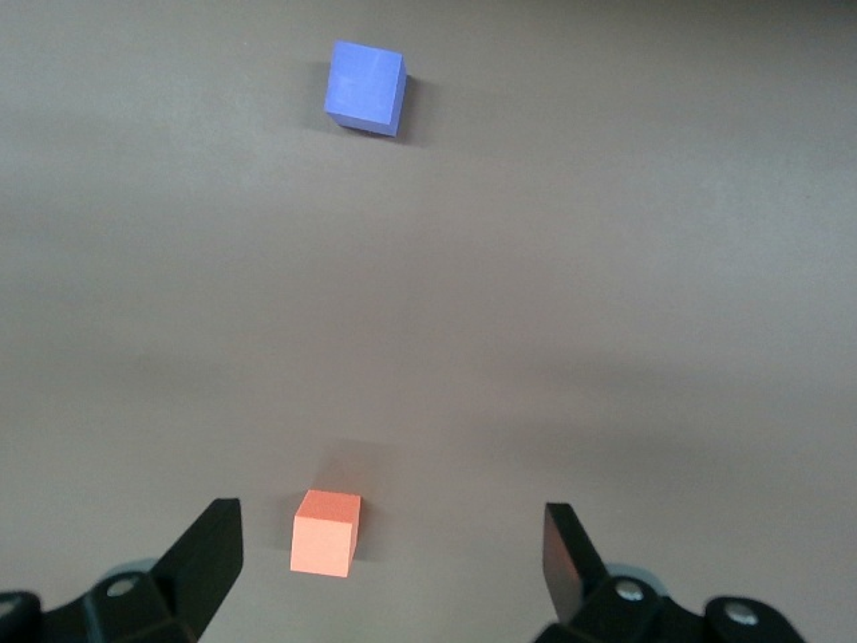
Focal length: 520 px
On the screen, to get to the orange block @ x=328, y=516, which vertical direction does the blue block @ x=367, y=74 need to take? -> down
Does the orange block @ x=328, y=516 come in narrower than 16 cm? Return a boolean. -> true
